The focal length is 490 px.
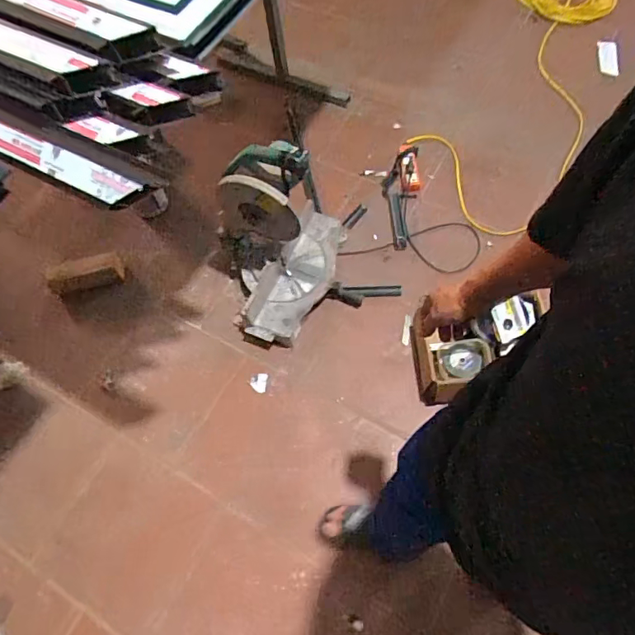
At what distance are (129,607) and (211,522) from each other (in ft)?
0.917

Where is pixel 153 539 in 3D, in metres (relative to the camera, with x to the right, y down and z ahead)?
(-0.453, 0.615, 1.348)

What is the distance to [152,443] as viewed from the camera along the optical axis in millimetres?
1458

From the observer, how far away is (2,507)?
1404 mm

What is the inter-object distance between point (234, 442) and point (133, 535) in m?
0.367

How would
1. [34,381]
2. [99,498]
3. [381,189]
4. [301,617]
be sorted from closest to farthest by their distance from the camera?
[301,617]
[99,498]
[34,381]
[381,189]

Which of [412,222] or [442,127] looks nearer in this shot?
[412,222]

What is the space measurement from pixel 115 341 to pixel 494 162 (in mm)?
1575

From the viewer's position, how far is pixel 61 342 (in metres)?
1.609

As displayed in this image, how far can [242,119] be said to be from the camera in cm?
174.8

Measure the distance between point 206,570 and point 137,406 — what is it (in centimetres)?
52.2

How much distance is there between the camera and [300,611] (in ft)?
4.045

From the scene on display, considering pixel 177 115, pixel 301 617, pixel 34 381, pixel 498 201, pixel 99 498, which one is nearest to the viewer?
pixel 177 115

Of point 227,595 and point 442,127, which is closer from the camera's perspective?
point 227,595

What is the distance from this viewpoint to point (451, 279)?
63.45 inches

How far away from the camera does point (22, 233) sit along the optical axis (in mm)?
1621

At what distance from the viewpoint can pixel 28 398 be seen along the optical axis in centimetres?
154.4

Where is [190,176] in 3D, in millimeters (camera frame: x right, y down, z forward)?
(-470, -519, 1797)

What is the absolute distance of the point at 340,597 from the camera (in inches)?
48.38

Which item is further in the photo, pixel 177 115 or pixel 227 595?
pixel 227 595

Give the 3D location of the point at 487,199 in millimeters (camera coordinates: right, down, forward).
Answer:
(708, -492, 2024)

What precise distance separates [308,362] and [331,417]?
0.593 ft

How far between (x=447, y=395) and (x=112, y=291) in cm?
117.0
